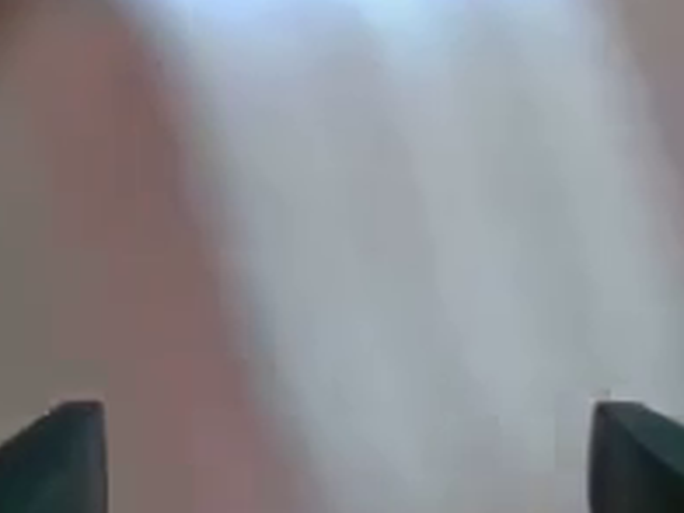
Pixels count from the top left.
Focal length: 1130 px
point (26, 287) distance from lens (centimeters): 16.4
depth to point (622, 500) (centimeters): 10.1
point (134, 434) camera range (centimeters): 16.3
point (40, 430) distance from viewpoint (centimeters): 9.4
